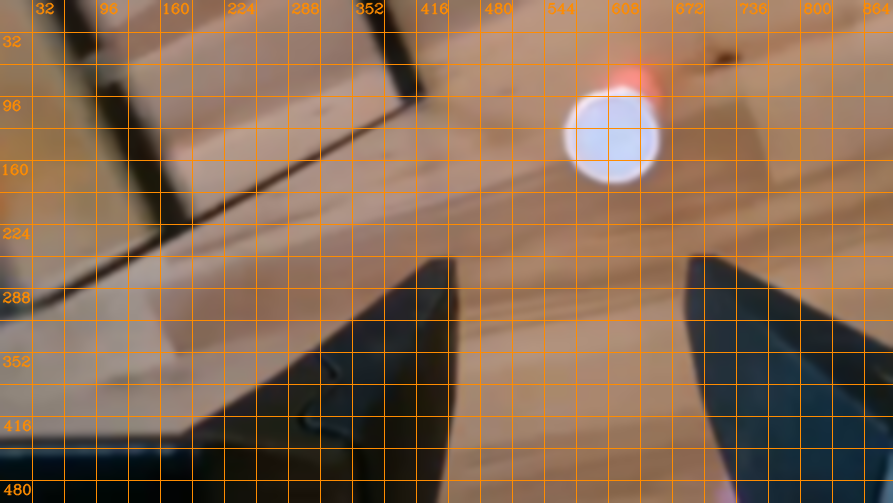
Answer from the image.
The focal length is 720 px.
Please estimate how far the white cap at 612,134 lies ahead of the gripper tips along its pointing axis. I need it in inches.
3.9
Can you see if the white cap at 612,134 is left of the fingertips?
No.
